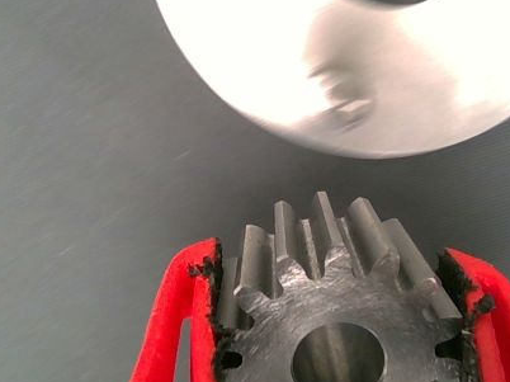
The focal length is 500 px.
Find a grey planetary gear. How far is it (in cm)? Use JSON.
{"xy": [335, 310], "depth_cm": 8.0}
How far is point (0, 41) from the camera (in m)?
0.142
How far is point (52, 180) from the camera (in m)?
0.150
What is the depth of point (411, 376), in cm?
8.1
